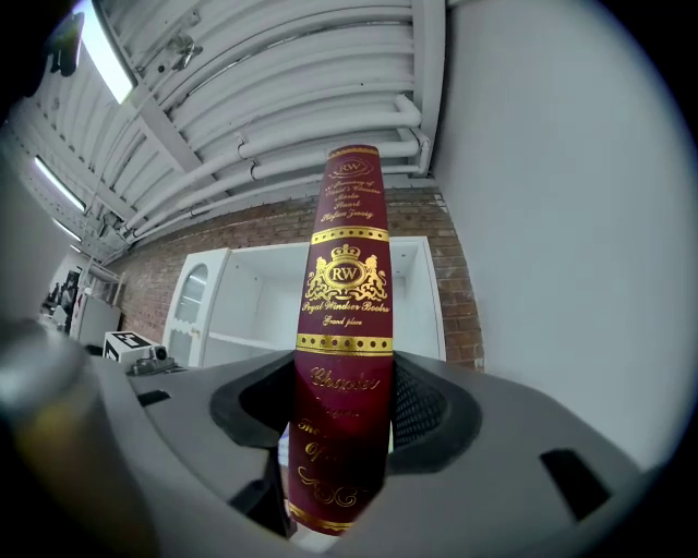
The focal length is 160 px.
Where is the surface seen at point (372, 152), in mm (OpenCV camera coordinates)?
(21, -93, 108)

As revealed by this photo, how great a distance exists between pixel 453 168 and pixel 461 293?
0.675 meters

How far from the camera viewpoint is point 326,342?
0.240ft

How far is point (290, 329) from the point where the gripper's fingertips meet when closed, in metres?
0.622

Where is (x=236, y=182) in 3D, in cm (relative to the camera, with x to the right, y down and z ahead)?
(-73.9, -61.8, 91.0)

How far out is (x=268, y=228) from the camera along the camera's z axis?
1.034m

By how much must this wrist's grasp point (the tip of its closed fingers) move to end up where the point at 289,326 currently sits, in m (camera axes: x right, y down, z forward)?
(-0.230, 0.173, 0.556)

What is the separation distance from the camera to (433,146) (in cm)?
89.3

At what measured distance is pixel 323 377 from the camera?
0.070m

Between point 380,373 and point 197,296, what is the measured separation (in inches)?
28.45

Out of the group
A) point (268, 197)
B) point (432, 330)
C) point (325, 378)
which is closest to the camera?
point (325, 378)

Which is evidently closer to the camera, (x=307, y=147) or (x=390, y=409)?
(x=390, y=409)

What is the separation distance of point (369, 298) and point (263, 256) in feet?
1.960

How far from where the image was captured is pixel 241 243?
102.5 cm

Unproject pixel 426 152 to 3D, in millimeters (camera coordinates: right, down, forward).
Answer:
(438, -652, 708)

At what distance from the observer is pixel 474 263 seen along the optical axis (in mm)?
635

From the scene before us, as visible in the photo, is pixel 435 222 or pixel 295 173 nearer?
pixel 435 222

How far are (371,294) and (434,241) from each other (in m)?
0.864

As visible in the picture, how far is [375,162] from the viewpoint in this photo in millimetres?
106

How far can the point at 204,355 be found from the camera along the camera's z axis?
1.361 feet

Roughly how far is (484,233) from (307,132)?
936 mm

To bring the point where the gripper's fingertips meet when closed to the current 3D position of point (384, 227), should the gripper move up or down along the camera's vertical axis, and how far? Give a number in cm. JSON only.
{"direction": "up", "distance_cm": 8.1}

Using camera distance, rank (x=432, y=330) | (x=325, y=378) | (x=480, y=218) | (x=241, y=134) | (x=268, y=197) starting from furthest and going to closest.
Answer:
(x=268, y=197), (x=241, y=134), (x=480, y=218), (x=432, y=330), (x=325, y=378)

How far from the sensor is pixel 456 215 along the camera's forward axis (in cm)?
76.9

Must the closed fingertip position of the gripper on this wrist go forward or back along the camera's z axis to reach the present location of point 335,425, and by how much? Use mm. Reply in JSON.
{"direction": "back", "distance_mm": 43}

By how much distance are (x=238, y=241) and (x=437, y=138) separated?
5.014ft

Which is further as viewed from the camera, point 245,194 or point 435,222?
point 245,194
